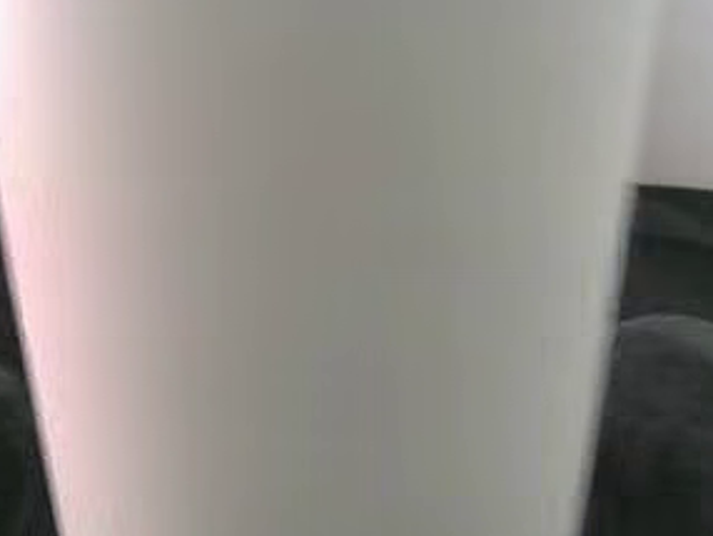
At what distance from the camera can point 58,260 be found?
0.063m

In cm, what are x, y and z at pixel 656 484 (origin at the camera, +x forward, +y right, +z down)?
(8.3, 2.3, 1.7)

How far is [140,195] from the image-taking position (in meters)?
0.059

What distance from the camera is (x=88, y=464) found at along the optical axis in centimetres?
6.7

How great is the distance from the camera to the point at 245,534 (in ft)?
0.210

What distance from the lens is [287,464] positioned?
0.204ft

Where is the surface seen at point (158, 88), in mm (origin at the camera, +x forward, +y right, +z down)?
(57, -11, -10)

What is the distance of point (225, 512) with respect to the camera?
0.064m

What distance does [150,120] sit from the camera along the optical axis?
5.8cm

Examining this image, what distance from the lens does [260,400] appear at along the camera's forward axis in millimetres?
61

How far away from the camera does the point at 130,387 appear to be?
63 millimetres

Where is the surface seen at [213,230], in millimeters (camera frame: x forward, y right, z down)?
(58, -8, -2)
